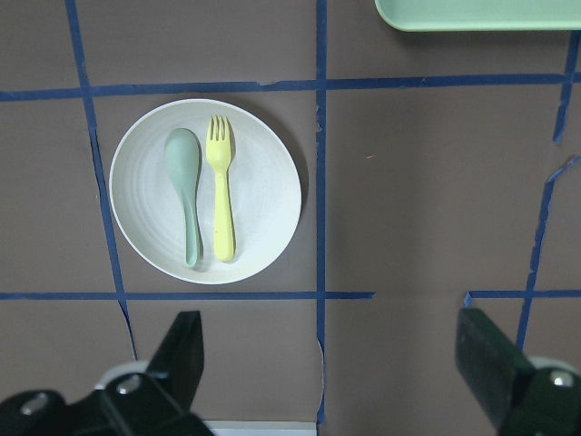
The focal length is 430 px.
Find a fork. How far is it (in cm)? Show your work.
Location: (219, 147)
Edges: (218, 116), (222, 260)
Apparent size = √((222 − 218)² + (260 − 116)²) = 144 px
Physical size ≈ 15.5 cm
Depth = focal length × physical size / apparent size = 430 × 15.5 / 144 = 46.3 cm
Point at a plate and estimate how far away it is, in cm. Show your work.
Location: (265, 185)
Edges: (117, 147), (291, 235)
Apparent size = √((291 − 117)² + (235 − 147)²) = 195 px
Physical size ≈ 19.7 cm
Depth = focal length × physical size / apparent size = 430 × 19.7 / 195 = 43.4 cm
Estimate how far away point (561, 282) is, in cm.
47.7
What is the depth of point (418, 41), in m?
0.40
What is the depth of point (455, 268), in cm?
47.7
